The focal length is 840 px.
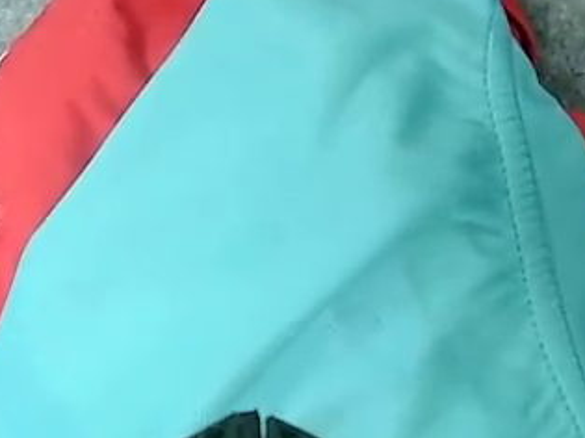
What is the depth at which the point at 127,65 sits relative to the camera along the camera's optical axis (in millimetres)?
248

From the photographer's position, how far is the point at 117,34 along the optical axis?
250 millimetres

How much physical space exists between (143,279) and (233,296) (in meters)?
0.03

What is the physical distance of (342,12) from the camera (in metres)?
0.23

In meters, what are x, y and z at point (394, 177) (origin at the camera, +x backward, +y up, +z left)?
(-0.209, 0.010, -0.025)

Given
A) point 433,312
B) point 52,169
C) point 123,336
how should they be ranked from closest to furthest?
point 433,312
point 123,336
point 52,169

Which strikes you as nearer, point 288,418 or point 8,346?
point 288,418

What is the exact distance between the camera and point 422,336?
0.21 m

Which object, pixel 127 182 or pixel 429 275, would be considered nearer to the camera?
pixel 429 275

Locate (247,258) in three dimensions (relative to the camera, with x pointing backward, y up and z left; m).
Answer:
(-0.218, -0.010, 0.012)

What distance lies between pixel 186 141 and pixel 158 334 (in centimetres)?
5.3

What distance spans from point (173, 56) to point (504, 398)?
0.13m

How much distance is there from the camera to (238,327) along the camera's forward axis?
0.21 meters

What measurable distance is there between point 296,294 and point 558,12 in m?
0.12

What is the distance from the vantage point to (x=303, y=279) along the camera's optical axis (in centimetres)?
21.1

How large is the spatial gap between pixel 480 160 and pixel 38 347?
134 mm

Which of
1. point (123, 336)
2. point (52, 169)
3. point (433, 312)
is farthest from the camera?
point (52, 169)

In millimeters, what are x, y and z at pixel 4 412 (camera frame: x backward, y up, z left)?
(-248, -58, 86)

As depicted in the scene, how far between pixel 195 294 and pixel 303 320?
0.104 feet

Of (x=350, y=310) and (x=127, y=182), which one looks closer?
(x=350, y=310)

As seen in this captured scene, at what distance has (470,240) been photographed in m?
0.21

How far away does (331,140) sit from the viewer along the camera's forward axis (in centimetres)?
21.5

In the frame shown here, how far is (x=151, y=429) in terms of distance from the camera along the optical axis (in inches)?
8.54
